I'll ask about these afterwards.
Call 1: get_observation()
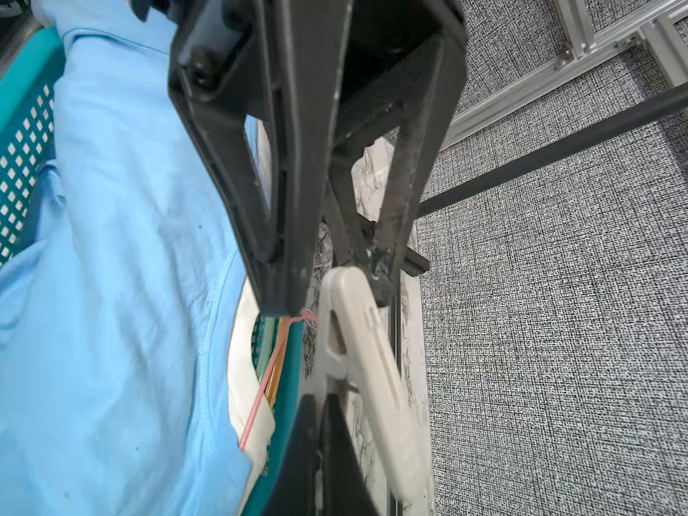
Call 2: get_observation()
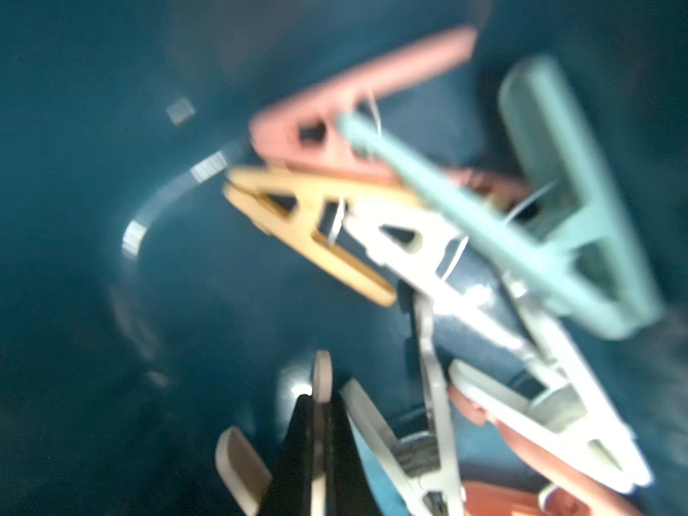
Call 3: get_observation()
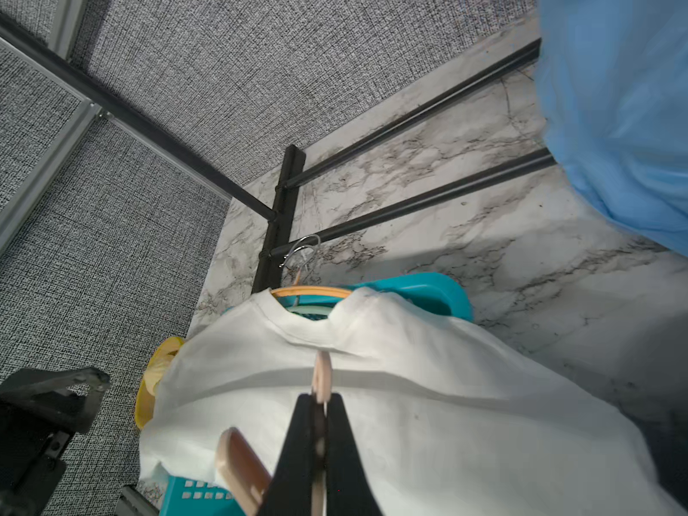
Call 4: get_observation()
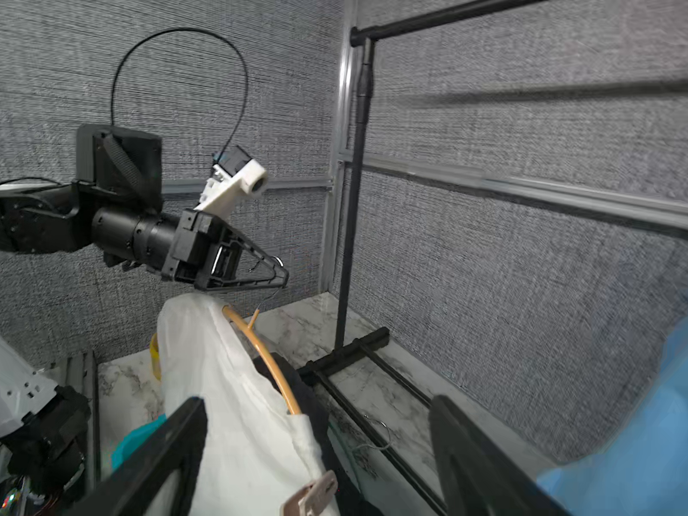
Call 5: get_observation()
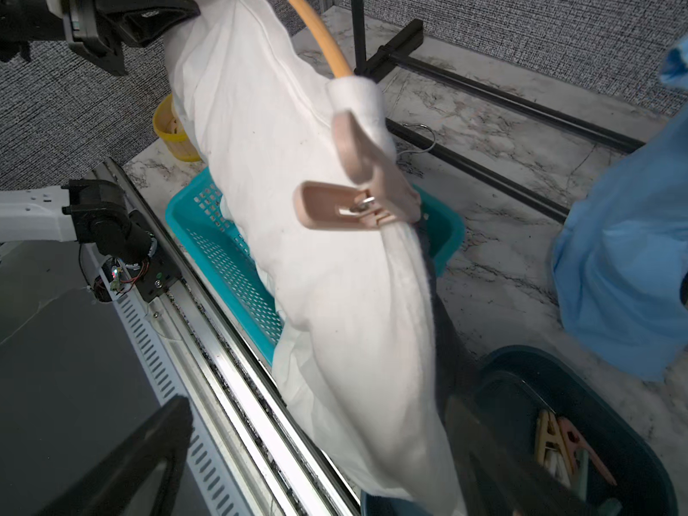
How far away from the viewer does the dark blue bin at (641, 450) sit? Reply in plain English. Approximately 11 inches.
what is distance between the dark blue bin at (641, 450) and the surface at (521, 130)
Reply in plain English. Somewhere around 18 inches.
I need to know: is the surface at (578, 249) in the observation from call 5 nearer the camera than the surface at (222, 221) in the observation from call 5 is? Yep
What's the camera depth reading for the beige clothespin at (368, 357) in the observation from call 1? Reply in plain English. 3 inches, roughly.
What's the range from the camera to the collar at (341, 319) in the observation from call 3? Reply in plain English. Estimated at 10 inches.
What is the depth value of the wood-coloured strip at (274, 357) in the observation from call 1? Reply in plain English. That's 9 inches.
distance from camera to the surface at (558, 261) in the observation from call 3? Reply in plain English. Approximately 12 inches.
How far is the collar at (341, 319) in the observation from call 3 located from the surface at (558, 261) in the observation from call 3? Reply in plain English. Straight line: 8 inches.
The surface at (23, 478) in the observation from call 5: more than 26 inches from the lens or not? Nope
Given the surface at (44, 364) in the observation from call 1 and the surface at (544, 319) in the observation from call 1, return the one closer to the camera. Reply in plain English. The surface at (44, 364) in the observation from call 1, it seems.
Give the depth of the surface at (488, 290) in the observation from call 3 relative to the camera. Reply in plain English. 13 inches or so.
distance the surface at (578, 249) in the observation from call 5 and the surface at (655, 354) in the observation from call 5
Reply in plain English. It comes to 5 inches.
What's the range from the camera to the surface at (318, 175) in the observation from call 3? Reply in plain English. Depth: 24 inches.
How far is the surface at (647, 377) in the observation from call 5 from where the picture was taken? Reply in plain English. Close to 13 inches.
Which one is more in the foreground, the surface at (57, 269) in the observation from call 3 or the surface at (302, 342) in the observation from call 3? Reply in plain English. The closer one is the surface at (302, 342) in the observation from call 3.
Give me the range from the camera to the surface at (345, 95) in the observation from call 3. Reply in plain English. I'd estimate 23 inches.
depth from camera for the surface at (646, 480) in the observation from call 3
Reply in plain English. It's roughly 6 inches from the lens.
